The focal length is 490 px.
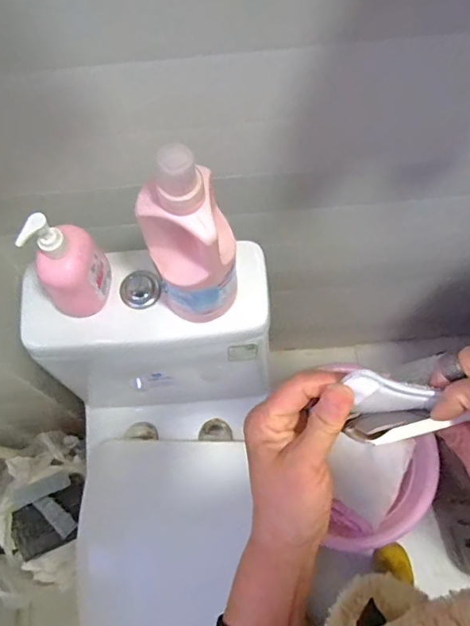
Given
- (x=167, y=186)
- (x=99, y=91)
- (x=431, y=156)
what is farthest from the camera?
(x=431, y=156)

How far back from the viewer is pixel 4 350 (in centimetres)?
79.3

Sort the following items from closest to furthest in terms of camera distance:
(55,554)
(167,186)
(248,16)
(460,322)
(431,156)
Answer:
(167,186)
(248,16)
(431,156)
(55,554)
(460,322)

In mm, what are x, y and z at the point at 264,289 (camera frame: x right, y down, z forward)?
(42, -33, 690)

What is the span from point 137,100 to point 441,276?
75.9cm

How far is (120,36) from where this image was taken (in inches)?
21.34

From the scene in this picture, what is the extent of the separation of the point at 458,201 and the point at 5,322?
2.575ft

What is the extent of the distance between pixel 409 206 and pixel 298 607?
69.9 cm

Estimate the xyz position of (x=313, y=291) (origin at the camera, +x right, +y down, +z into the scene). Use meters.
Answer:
(0.183, -0.050, 1.140)

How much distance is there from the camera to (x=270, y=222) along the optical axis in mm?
858

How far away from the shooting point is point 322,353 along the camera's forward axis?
1.479 meters

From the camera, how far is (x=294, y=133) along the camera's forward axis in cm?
68.6

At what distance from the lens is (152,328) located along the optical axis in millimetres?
702

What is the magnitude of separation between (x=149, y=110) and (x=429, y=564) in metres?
1.181

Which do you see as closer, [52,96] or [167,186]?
[167,186]

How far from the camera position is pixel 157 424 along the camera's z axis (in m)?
0.974

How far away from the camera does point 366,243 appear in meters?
0.954

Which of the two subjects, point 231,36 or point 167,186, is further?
point 231,36

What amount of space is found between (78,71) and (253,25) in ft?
0.718

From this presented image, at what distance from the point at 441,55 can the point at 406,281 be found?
619 millimetres

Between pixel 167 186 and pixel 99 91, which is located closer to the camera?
pixel 167 186

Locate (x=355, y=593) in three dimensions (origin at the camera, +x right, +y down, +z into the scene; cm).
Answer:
(11.2, 26.2, 45.3)

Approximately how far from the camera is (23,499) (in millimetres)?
989
